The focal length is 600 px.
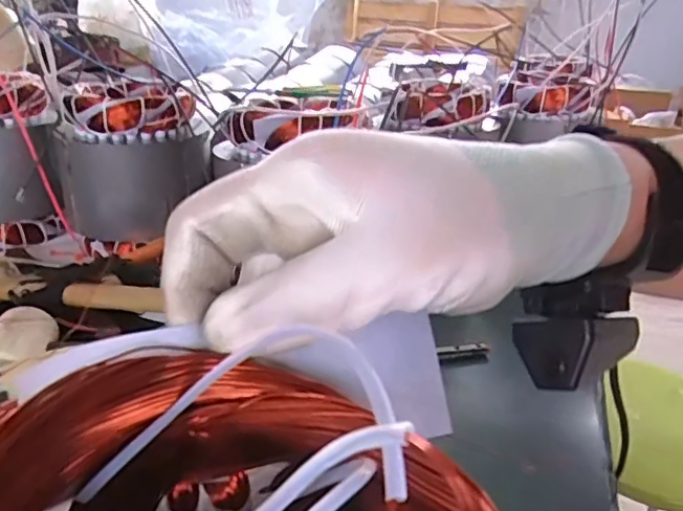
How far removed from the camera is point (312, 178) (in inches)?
6.86

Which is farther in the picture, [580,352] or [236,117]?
[236,117]

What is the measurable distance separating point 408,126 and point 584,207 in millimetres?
543

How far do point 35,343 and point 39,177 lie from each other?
0.30 metres

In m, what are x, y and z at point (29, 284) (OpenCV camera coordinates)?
(-0.268, 0.025, 0.517)

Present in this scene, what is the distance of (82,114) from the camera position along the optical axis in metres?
0.60

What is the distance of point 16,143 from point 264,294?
2.011 feet

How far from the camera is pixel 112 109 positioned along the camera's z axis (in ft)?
1.99

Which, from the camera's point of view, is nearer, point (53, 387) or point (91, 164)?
point (53, 387)

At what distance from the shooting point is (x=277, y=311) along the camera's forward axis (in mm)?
159

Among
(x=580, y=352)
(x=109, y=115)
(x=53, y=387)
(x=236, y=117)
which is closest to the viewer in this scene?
(x=53, y=387)

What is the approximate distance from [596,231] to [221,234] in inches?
5.04

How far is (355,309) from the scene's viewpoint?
6.40 inches

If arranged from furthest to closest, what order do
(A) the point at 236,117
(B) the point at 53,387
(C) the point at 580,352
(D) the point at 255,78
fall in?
(D) the point at 255,78
(A) the point at 236,117
(C) the point at 580,352
(B) the point at 53,387

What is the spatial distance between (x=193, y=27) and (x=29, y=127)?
83.1cm

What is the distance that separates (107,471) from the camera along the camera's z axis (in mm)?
148

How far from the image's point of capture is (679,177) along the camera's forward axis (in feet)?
0.81

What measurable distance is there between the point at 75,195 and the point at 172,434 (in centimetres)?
54.8

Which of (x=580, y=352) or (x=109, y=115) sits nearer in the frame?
(x=580, y=352)

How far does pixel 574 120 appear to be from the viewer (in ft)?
2.58

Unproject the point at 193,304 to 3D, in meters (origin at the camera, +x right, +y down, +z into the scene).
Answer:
(-0.042, 0.014, 0.172)

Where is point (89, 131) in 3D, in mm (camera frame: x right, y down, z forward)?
(-257, -127, 615)

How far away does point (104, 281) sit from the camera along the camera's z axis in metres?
0.54
